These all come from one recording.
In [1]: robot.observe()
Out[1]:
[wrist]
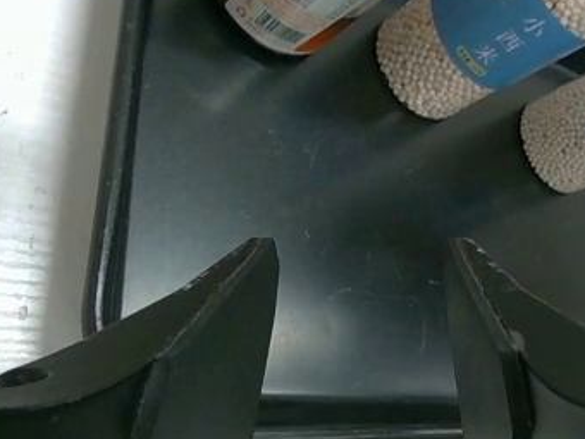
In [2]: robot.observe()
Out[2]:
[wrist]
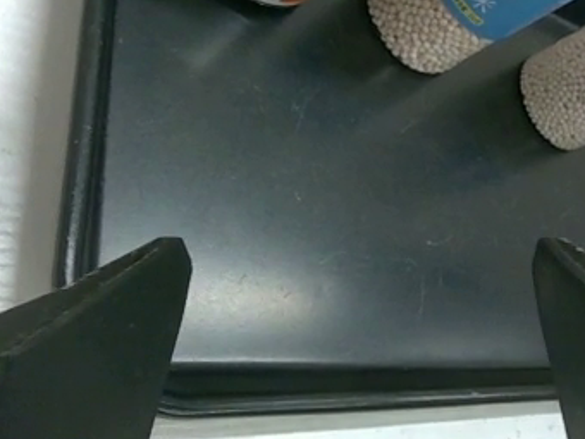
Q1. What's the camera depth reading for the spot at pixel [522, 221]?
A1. 12.6 in

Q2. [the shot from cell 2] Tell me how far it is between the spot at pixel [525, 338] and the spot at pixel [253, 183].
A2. 5.9 in

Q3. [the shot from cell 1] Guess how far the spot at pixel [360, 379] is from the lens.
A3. 10.1 in

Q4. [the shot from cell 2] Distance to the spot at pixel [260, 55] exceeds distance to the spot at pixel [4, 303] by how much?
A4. 2.7 in

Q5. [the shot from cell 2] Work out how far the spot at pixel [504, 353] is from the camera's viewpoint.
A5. 11.3 in

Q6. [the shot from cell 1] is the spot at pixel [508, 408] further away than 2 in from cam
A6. Yes

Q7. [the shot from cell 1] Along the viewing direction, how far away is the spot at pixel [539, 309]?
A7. 3.8 in

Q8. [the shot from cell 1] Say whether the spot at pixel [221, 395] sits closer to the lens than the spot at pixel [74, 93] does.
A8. Yes

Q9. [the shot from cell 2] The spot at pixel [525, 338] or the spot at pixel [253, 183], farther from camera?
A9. The spot at pixel [525, 338]

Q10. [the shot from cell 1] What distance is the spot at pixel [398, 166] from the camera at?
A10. 11.9 in

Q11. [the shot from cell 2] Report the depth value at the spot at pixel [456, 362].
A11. 10.7 in

